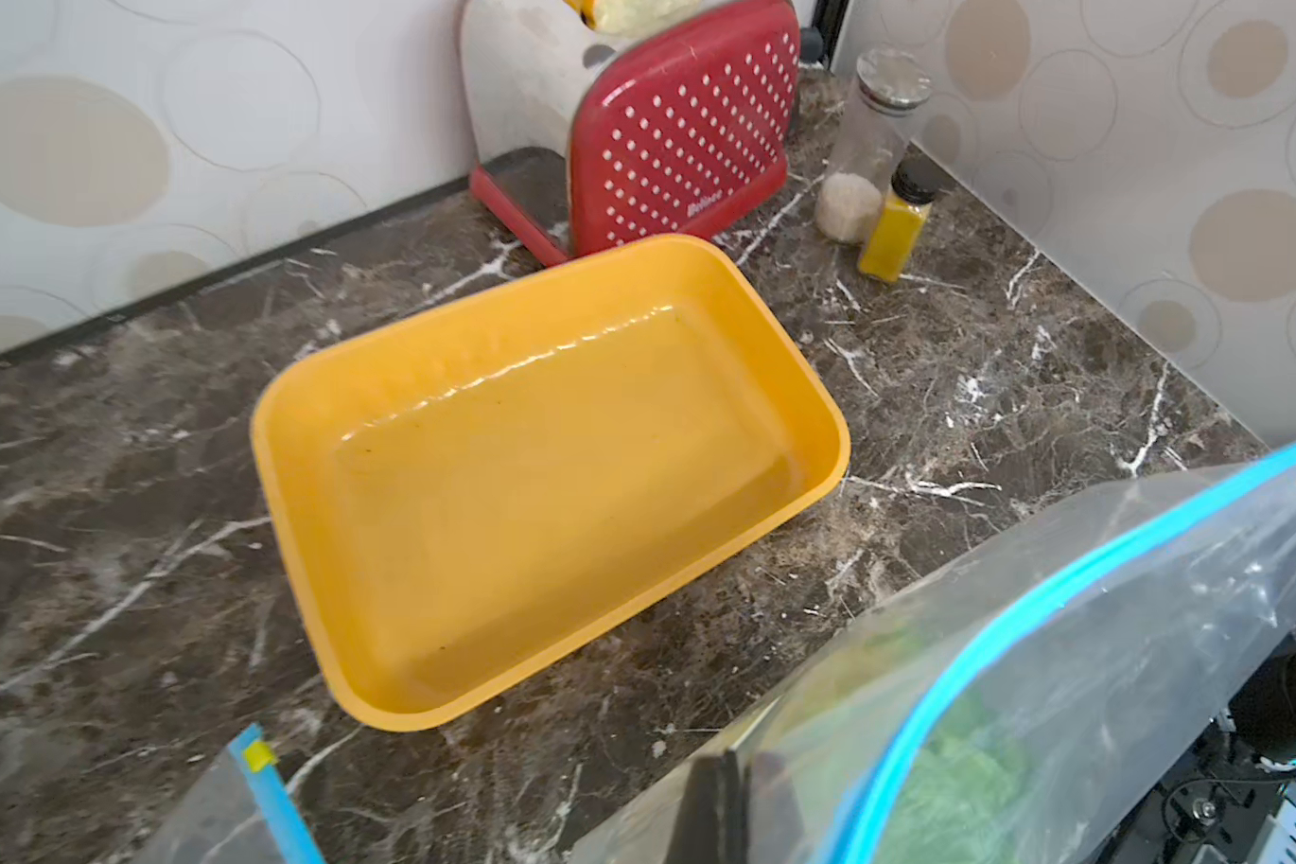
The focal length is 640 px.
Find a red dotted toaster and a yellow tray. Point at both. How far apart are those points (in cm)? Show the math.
Red dotted toaster: pixel (632, 133), depth ≈ 46.0 cm
Yellow tray: pixel (525, 457), depth ≈ 48.4 cm
Offset across the image ≈ 23.7 cm
Depth offset = 48.4 - 46.0 = 2.4 cm
Straight-line distance = √(offset across the image² + depth offset²) = √(23.7² + 2.4²) = 23.8 cm
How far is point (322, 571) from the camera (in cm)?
38.3
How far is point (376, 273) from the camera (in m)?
0.551
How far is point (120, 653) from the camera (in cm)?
38.6
